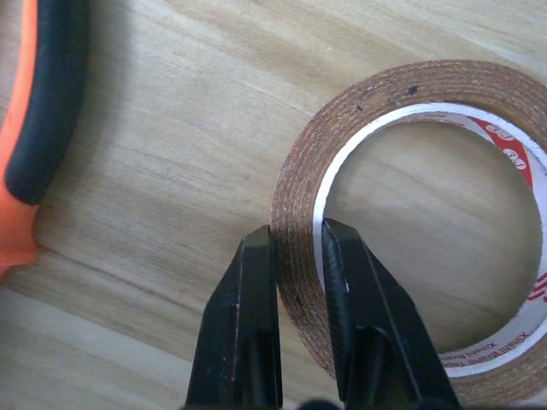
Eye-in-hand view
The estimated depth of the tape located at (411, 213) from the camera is 11cm.
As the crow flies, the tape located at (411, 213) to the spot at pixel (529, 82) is 5cm.
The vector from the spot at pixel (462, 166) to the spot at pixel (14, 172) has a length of 14cm.
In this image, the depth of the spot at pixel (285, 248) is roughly 10cm.
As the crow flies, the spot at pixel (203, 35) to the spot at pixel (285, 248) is 7cm.
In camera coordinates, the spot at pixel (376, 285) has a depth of 7cm.
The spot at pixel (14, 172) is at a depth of 9cm.
